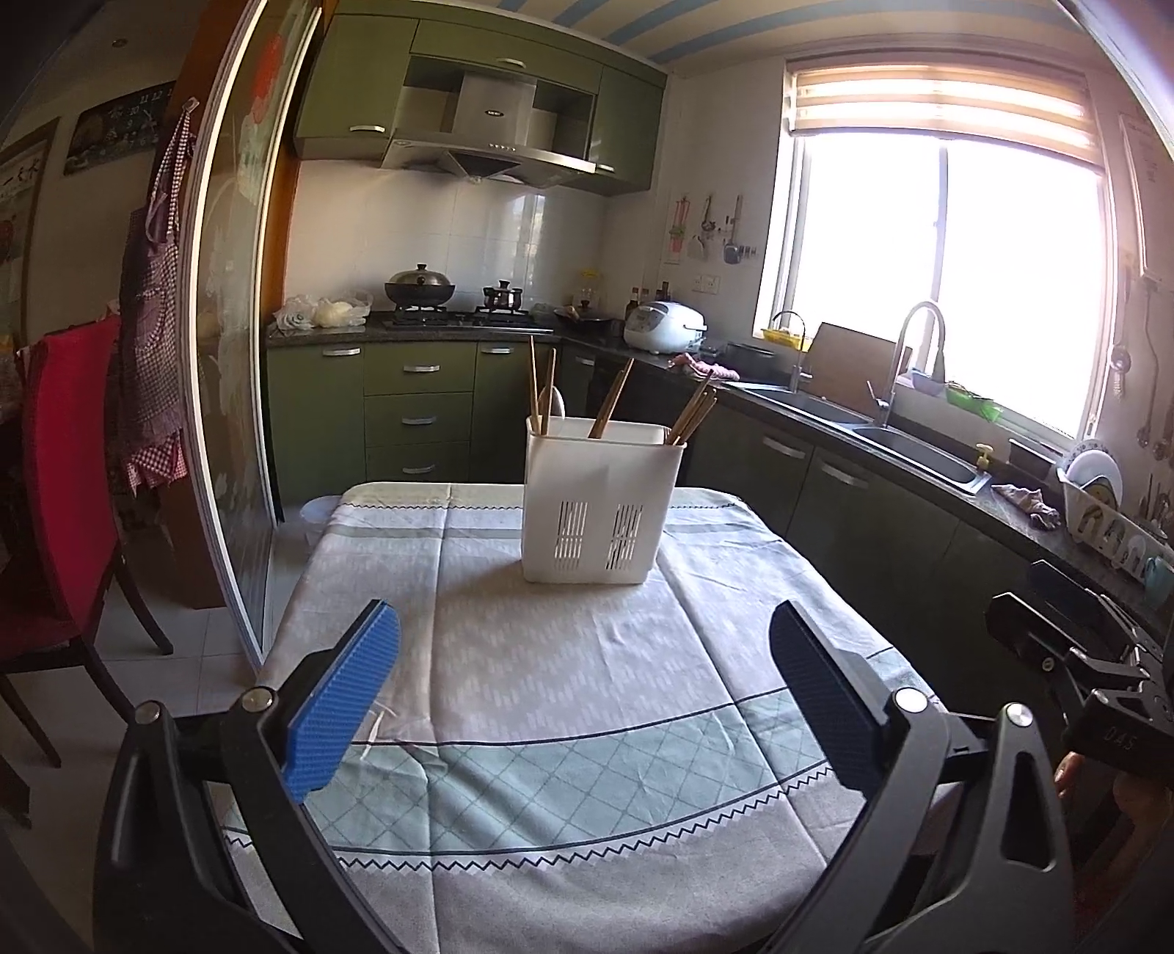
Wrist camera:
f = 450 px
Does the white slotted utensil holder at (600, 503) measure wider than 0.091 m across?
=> yes
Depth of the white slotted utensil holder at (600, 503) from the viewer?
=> approximately 41.5 cm
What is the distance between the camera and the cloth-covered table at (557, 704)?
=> approximately 30.9 cm
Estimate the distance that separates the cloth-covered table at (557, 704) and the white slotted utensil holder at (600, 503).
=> approximately 18.4 cm
